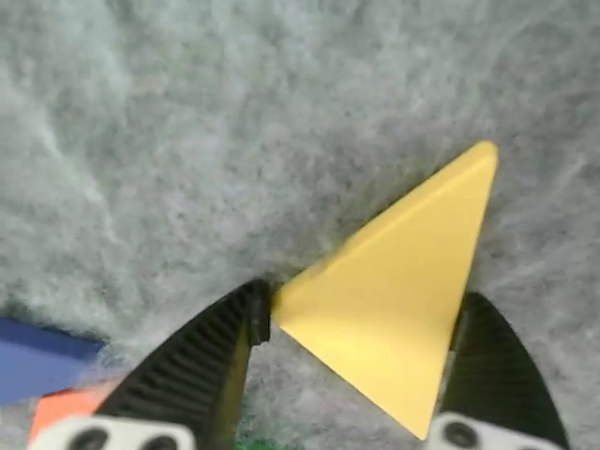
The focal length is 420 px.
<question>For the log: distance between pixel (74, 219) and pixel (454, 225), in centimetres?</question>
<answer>Around 9.4cm</answer>
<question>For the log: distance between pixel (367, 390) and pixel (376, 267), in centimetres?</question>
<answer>Around 4.2cm</answer>
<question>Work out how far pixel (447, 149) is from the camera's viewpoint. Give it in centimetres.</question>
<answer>Around 9.3cm</answer>
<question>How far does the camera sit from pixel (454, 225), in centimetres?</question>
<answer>Around 9.4cm</answer>
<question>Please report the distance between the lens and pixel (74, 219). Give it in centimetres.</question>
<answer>Around 11.2cm</answer>
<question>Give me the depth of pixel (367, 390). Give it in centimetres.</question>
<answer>Around 12.1cm</answer>
